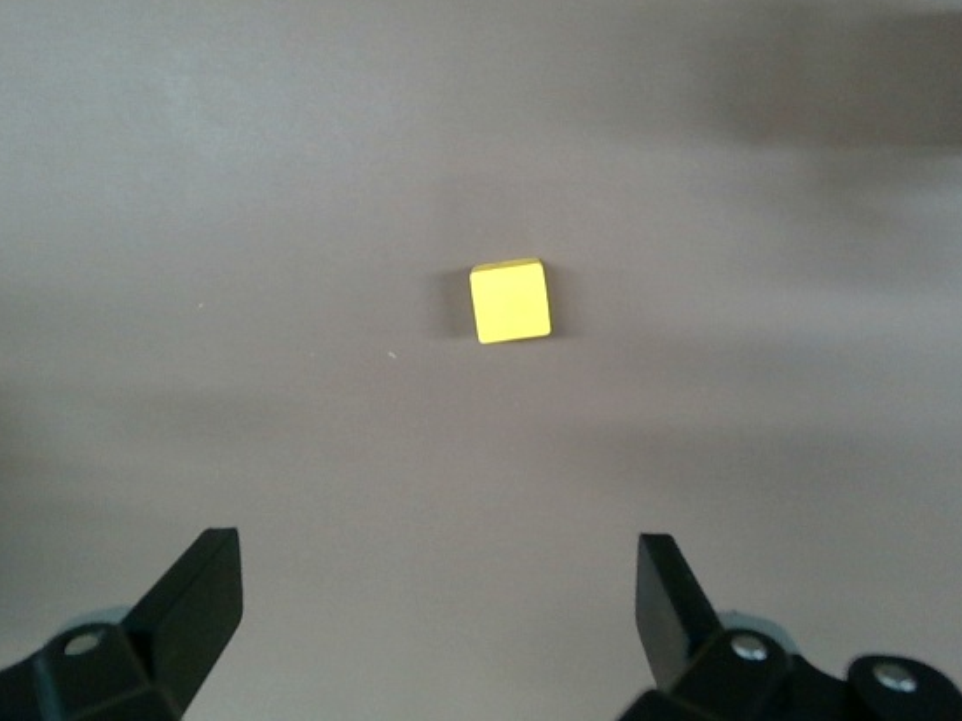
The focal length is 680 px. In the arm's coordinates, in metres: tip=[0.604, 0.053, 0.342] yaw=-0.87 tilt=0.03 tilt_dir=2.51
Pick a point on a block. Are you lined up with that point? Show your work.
Block: at (507, 304)
Going straight down, the gripper lands at: (482, 338)
Error right in the image ≈ 0.017 m
Error up in the image ≈ 0.023 m
Image right, in the arm's axes = (cos(yaw), sin(yaw)) = (cos(-0.87), sin(-0.87)) = (0.645, -0.764)
Image up, in the arm's axes = (-sin(yaw), cos(yaw)) = (0.764, 0.645)
Move = error right · image right + error up · image up = 0.017 · (0.645, -0.764) + 0.023 · (0.764, 0.645) = (0.029, 0.002) m
Target = tip + move = (0.604, 0.053) + (0.029, 0.002) = (0.633, 0.055) m
Length of the move = √(0.029² + 0.002²) = 0.029 m
Lined up (within 0.02 m)? 0.029 ≥ 0.02, so no
